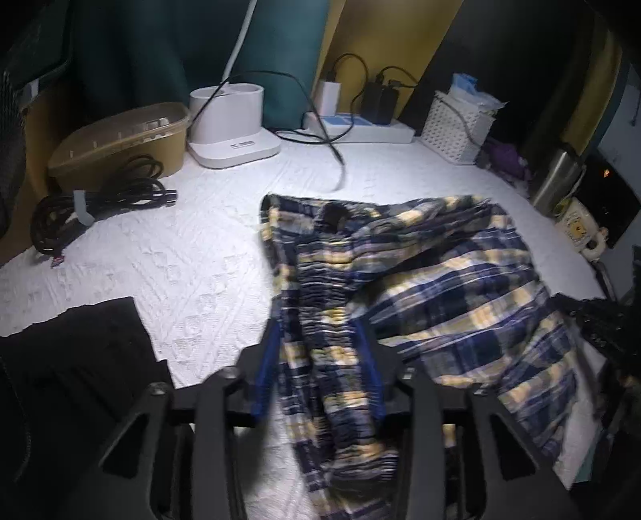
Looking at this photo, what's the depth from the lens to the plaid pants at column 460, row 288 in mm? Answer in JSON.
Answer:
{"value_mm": 132}
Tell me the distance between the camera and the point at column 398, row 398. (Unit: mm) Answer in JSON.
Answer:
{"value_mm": 69}
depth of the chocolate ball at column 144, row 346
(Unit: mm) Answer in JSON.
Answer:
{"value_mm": null}
